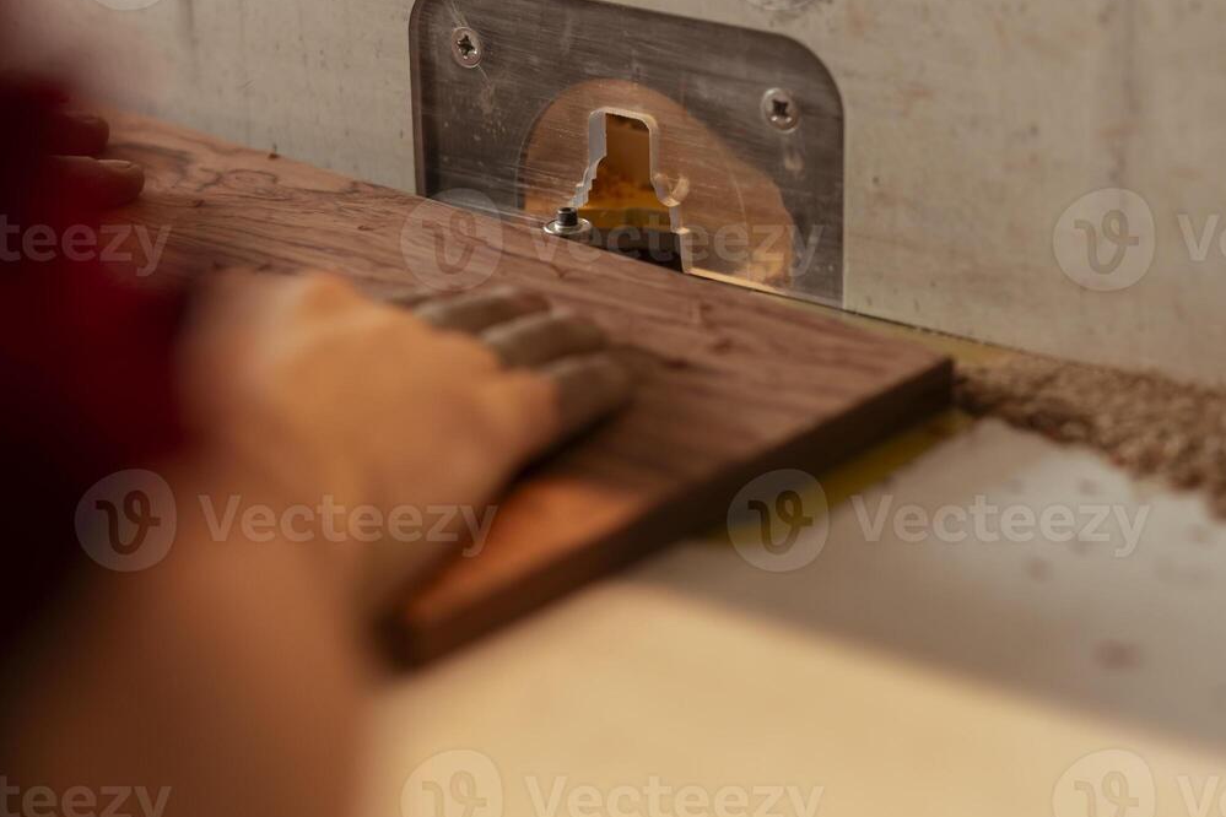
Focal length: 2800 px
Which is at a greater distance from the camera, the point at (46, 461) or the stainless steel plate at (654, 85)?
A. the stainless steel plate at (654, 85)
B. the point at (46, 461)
A

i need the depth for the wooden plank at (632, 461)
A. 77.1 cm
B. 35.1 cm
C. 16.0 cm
A

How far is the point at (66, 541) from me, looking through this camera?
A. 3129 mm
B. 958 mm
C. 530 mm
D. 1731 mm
C

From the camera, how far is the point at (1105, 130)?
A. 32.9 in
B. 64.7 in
A

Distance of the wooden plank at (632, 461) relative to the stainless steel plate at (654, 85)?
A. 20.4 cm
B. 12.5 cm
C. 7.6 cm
A

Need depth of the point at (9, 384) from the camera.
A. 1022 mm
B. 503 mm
B

